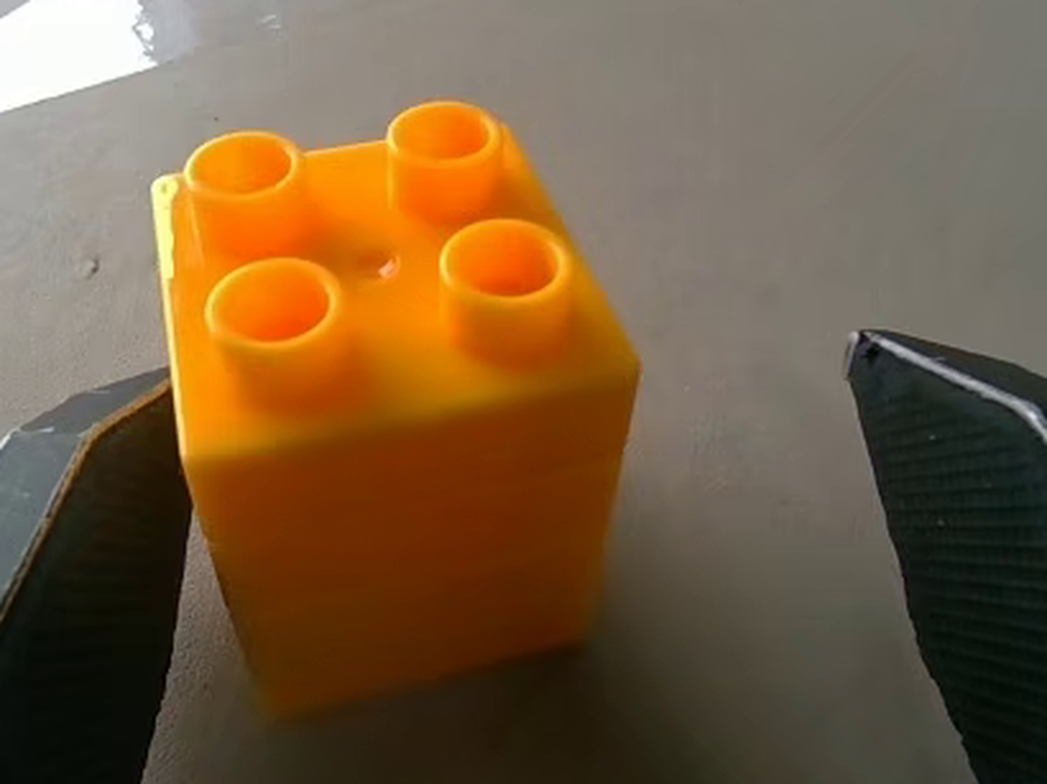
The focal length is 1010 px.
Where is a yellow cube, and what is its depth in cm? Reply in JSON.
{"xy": [389, 414], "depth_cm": 7.1}
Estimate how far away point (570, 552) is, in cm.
8.7
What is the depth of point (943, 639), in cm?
8.2
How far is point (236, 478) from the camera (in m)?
0.070
